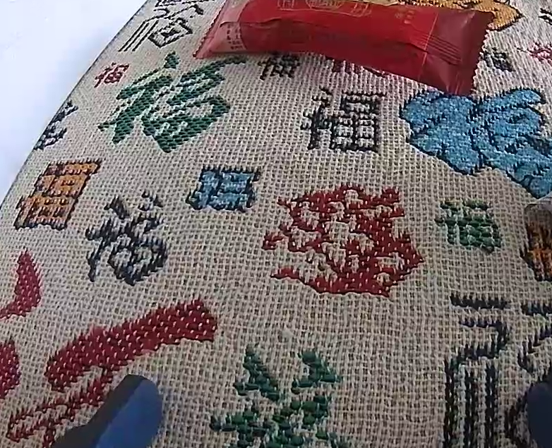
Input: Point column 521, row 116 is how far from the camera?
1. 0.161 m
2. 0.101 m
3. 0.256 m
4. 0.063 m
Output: 1. 0.161 m
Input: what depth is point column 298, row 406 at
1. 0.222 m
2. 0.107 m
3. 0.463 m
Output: 2. 0.107 m
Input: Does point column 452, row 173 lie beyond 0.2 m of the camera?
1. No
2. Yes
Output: 1. No
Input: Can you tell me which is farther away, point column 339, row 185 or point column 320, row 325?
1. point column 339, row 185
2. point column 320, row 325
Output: 1. point column 339, row 185
